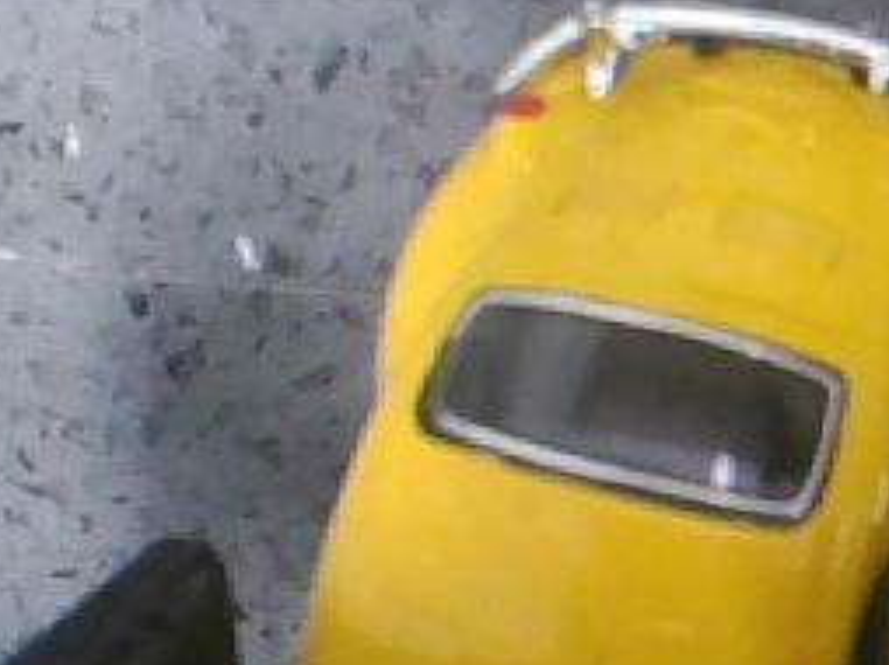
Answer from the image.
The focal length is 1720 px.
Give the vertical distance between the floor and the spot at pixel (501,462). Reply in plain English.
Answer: Its height is 0.037 m.
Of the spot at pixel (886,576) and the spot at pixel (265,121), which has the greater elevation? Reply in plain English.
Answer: It's the spot at pixel (886,576).
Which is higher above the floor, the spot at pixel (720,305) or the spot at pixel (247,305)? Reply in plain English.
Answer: It's the spot at pixel (720,305).
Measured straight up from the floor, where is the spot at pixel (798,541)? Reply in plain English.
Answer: It's 0.035 m up.
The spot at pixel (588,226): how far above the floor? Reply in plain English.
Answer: Its height is 0.029 m.
